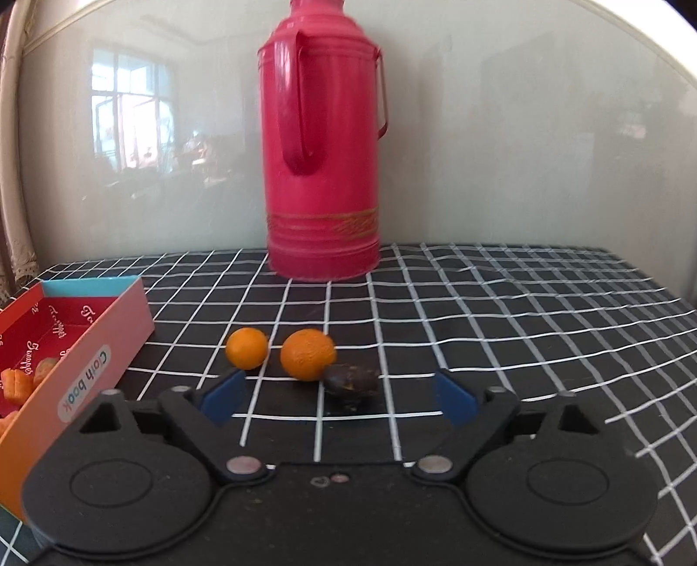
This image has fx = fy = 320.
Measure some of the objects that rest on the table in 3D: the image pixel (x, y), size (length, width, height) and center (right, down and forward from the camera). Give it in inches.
dark brown fruit: [351, 385], [1.3, 0.6, 1.1], [0.0, 2.7, 7.7] in

